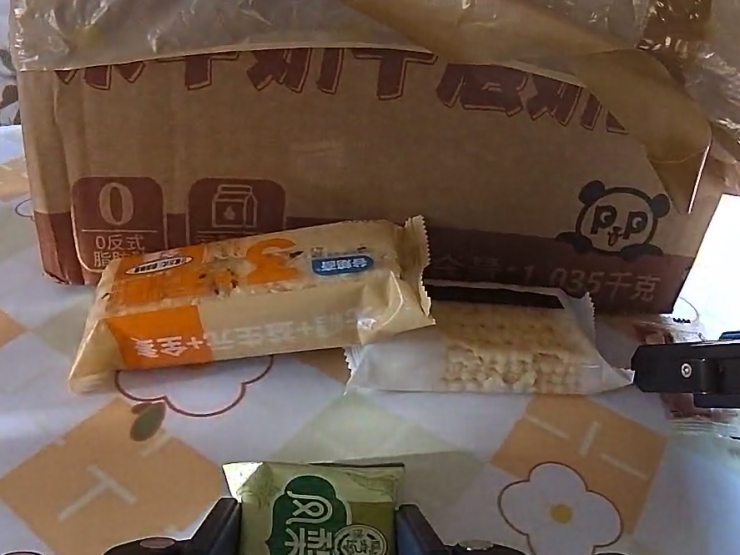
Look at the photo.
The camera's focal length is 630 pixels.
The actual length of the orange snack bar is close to 11.0 cm.
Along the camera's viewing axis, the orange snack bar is 18.9 cm out.
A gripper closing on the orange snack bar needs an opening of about 4.0 cm.
